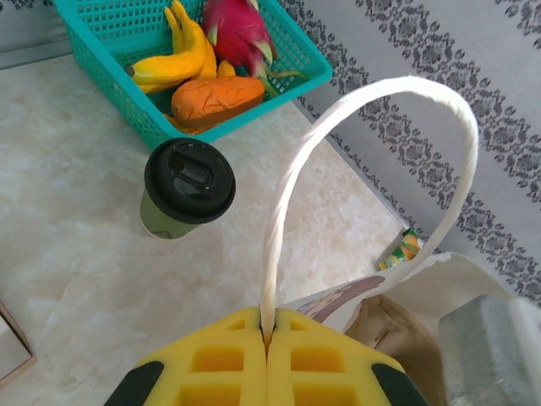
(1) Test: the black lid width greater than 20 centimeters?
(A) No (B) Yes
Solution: (A)
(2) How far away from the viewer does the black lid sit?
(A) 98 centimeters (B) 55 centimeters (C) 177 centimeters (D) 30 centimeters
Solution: (D)
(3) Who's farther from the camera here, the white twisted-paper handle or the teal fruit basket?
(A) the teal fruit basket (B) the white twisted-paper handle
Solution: (A)
